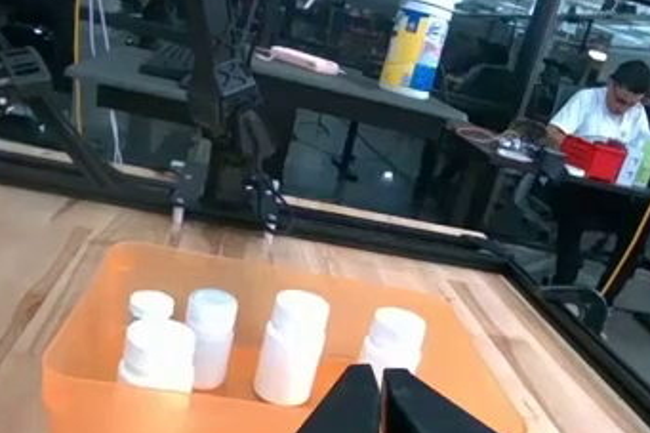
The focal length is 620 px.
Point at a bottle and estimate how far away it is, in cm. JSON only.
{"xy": [292, 342], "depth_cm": 40.4}
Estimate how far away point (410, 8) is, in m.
1.238
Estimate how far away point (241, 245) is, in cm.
68.7
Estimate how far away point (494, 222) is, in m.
3.468
